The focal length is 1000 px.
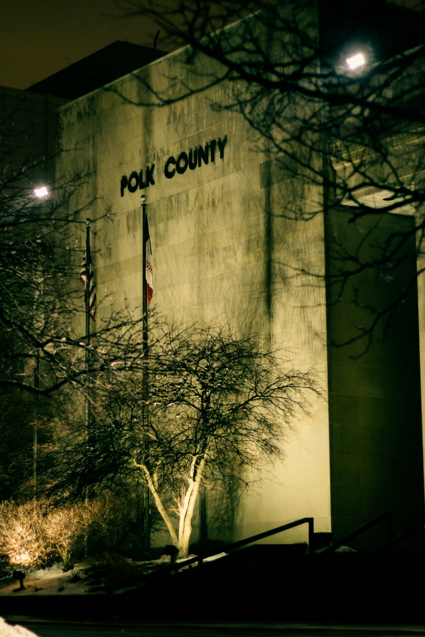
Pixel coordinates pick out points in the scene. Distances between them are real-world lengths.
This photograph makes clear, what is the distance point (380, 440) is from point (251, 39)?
21525 mm

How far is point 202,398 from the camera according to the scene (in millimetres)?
27469

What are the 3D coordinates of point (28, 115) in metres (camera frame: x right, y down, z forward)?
(-9.84, -10.83, 53.22)

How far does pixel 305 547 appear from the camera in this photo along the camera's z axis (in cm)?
2791

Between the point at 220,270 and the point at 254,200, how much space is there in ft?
9.01

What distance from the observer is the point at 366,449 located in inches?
1186

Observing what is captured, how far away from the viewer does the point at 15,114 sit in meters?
54.7

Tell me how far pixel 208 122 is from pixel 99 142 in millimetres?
7240

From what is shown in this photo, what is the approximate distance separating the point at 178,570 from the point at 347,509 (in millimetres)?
5869

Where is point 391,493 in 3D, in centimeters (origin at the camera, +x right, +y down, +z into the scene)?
(544, 531, 3030)

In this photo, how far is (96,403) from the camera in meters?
12.0

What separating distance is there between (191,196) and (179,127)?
2.90 m

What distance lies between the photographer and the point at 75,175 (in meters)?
13.6

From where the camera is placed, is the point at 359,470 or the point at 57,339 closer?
the point at 57,339

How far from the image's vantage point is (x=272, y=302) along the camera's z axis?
105 feet

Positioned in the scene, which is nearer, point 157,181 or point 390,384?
point 390,384

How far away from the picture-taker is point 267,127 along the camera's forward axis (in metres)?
11.9

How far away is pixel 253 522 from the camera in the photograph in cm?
3144

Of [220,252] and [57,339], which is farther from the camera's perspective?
[220,252]

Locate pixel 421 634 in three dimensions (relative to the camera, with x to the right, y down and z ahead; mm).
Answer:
(3099, 4678, 14758)

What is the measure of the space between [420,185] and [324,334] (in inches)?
263

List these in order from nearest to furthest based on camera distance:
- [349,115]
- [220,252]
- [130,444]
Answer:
1. [349,115]
2. [130,444]
3. [220,252]

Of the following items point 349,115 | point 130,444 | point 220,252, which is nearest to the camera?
point 349,115
